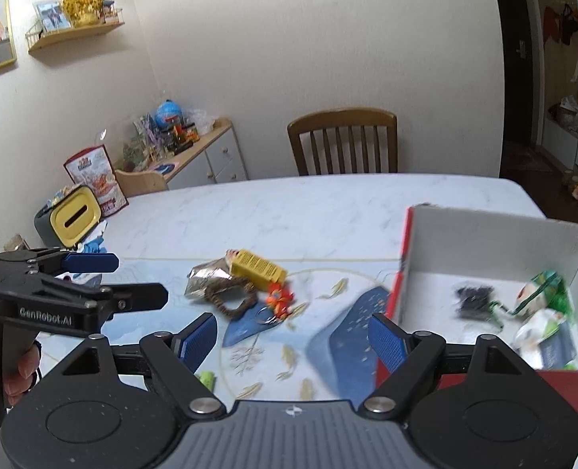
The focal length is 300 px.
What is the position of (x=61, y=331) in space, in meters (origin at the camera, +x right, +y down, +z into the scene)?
(-0.118, 0.049, 0.115)

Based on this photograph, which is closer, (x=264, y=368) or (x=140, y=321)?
(x=264, y=368)

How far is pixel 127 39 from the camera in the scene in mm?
1031

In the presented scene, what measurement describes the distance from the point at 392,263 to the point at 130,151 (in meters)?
1.051

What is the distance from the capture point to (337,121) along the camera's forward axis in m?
1.147

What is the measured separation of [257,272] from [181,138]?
98.8cm

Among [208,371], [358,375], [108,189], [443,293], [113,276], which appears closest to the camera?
[358,375]

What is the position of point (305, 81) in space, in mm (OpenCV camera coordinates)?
(71, -664, 1169)

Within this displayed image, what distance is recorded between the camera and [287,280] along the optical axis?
0.453 meters

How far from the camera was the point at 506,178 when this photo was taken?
1.872 metres

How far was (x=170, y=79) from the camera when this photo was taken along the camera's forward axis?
1.260 meters

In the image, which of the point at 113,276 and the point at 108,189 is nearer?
the point at 113,276

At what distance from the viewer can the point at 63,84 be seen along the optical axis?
0.762 meters

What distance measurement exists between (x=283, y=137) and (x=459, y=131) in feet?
2.688

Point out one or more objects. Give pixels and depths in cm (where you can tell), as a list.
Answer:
- red cardboard box (496,239): 32.1 cm
- silver foil packet (208,278): 43.2 cm
- yellow-lidded container (71,220): 69.8 cm
- blue patterned mat (335,339): 34.9 cm
- yellow box (257,268): 42.5 cm
- brown braided ring (232,299)

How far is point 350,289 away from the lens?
1.350 ft

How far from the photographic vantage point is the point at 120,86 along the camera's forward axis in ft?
3.426

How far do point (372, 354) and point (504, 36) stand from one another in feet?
10.087
